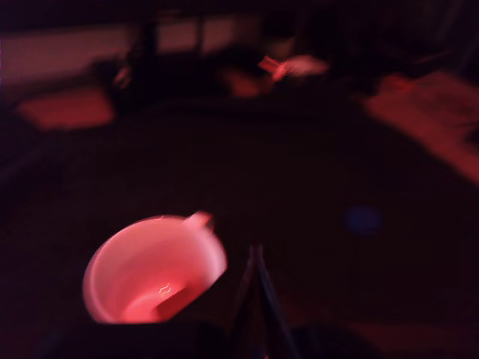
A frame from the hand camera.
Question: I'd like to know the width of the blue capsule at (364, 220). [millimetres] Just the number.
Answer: 40

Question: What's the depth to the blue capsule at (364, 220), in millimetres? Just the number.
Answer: 354

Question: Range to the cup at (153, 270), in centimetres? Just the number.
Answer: 25.8

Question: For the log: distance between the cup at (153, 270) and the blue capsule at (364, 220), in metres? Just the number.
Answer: 0.220

